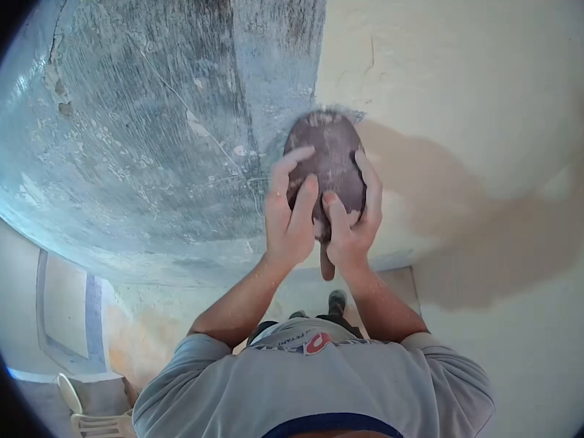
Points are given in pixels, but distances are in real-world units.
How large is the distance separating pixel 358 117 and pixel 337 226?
14.1 centimetres

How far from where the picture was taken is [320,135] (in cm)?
25.2

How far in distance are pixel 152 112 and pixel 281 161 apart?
0.177 meters

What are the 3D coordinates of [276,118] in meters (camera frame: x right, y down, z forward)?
(-0.021, -0.122, 0.252)

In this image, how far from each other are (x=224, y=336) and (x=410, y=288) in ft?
5.031

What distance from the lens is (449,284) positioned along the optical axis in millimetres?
1142

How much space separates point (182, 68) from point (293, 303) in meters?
1.358

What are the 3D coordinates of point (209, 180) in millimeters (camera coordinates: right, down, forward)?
(-140, -64, 361)

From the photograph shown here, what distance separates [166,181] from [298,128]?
0.253 metres

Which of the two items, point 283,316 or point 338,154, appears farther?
point 283,316

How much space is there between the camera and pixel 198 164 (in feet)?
1.053

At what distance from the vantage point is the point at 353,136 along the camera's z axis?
25.1cm

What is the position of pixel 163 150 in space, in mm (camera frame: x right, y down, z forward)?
(-190, -96, 279)

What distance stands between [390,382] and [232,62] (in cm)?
36.8

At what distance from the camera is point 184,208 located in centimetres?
43.8

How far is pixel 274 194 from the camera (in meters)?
0.254

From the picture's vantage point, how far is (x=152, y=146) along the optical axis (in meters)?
0.266

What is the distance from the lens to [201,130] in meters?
0.257

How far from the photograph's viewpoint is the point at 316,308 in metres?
1.365
